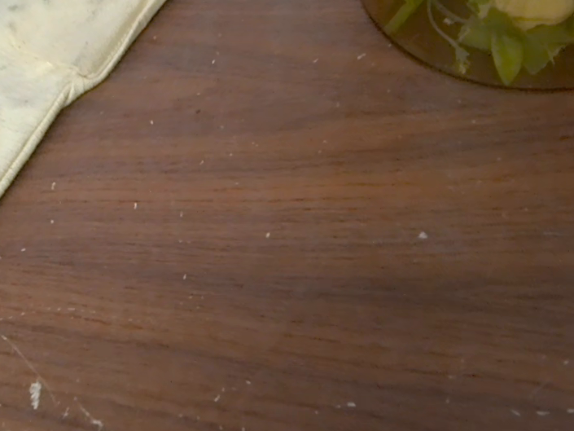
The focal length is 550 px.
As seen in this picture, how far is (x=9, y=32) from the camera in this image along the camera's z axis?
26.9 cm

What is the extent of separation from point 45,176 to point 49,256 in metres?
0.041

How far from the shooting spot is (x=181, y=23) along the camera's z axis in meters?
0.282

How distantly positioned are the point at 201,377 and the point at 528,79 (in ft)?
0.550

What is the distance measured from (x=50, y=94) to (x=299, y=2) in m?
0.130

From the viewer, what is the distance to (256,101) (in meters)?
0.257

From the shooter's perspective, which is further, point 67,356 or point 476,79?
point 476,79

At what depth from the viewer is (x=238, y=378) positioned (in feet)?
0.654

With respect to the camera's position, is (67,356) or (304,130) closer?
(67,356)

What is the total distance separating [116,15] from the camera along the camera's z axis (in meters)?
0.268

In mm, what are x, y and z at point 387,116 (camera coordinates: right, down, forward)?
(39, -39, 251)

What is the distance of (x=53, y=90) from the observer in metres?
0.251

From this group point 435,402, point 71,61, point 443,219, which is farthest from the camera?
point 71,61

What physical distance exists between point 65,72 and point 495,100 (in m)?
0.191

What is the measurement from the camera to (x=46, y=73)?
259mm

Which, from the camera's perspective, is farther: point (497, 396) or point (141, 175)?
point (141, 175)

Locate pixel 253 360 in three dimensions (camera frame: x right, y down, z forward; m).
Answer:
(-0.013, 0.050, 0.203)

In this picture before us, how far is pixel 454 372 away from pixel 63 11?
237 millimetres

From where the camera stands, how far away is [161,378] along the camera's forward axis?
19.9cm

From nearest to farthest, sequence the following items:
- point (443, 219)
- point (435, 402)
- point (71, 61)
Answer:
1. point (435, 402)
2. point (443, 219)
3. point (71, 61)

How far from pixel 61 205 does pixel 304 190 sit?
0.351ft

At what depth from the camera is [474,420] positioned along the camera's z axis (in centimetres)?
19.5

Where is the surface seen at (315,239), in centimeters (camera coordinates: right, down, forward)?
(0.9, 0.9, 22.5)
